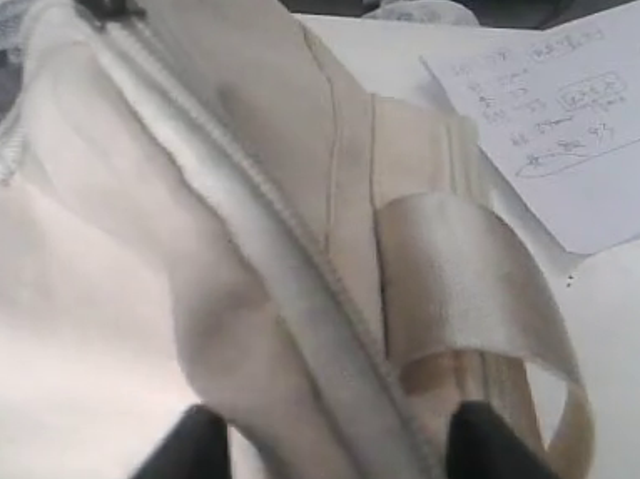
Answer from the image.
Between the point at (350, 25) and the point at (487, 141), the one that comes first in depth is the point at (487, 141).
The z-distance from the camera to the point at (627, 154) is 38.5 cm.
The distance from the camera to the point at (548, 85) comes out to 42.3 cm.
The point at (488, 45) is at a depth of 45.3 cm.
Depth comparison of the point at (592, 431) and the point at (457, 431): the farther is the point at (592, 431).
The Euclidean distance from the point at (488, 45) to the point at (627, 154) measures 10.8 cm.
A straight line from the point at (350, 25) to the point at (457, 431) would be 40.4 cm long.
